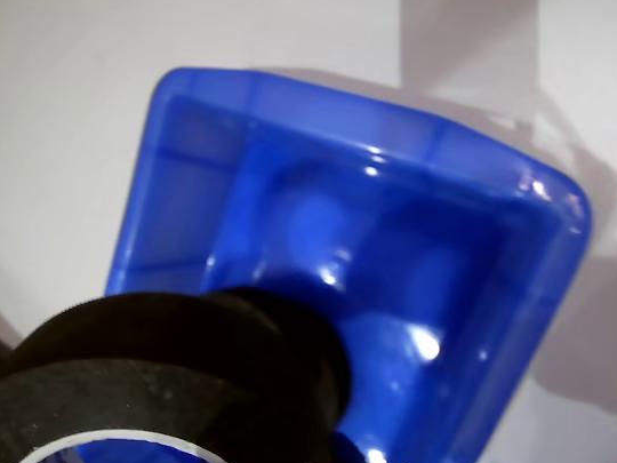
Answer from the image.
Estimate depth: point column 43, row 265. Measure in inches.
It's 11.0 inches away.
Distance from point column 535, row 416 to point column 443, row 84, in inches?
They're about 6.8 inches apart.
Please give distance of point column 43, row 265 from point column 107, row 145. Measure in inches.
Roughly 6.1 inches.
